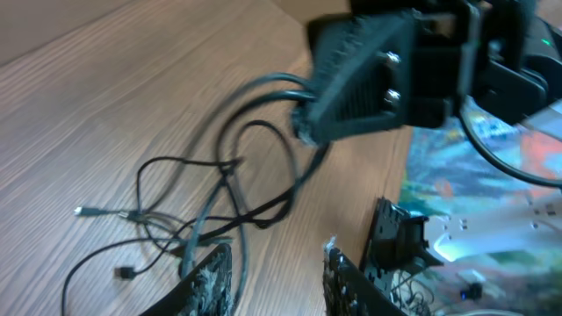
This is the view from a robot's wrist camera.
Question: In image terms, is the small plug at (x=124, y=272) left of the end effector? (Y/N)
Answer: Y

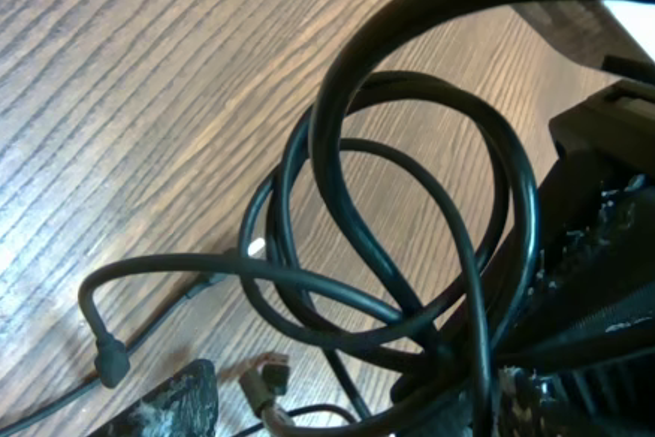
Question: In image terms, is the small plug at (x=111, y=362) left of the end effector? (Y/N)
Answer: Y

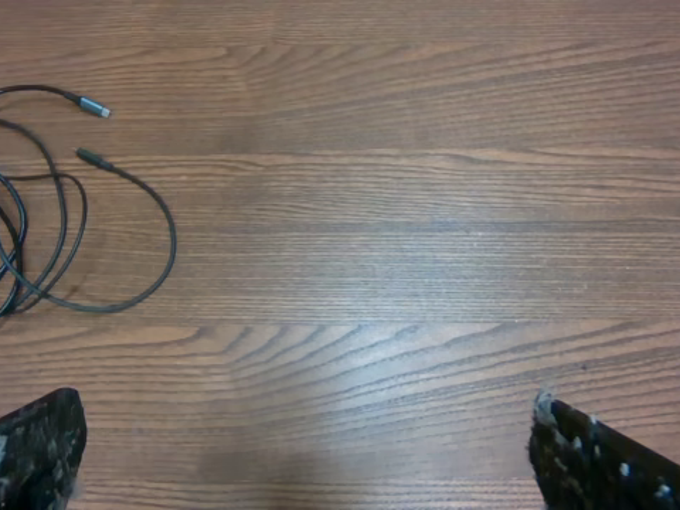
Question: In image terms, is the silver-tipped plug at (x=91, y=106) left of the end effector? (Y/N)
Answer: Y

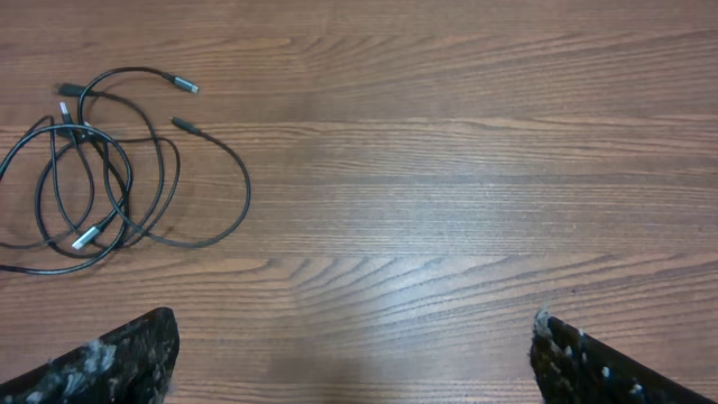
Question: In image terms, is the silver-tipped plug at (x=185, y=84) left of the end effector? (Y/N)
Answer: Y

